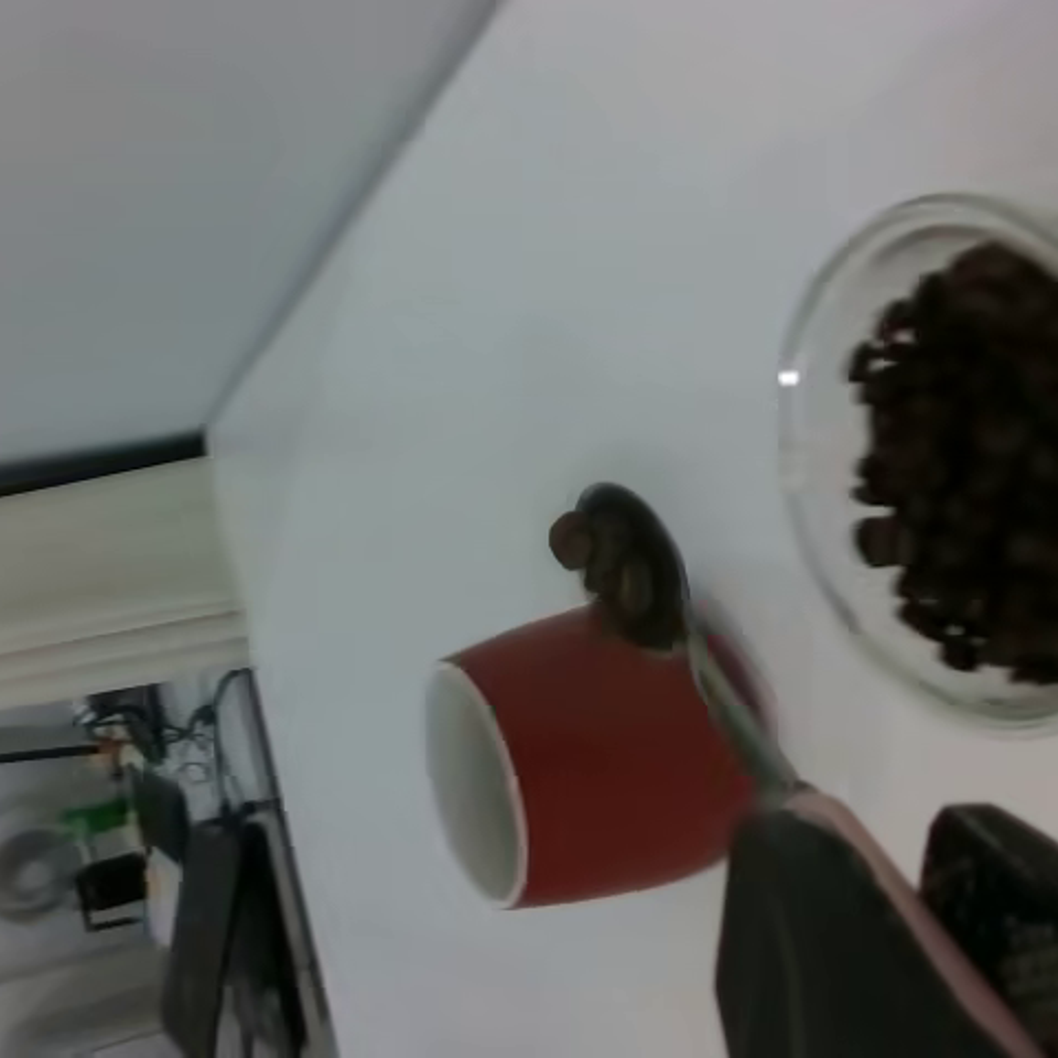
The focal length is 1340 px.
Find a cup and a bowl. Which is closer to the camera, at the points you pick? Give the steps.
Cup: at (587, 776), depth: about 39.1 cm
Bowl: at (915, 236), depth: about 22.8 cm
Comparison: 22.8 < 39.1
Closer to the camera: bowl
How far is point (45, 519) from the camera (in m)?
1.009
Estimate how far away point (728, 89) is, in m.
0.378
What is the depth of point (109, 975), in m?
2.906
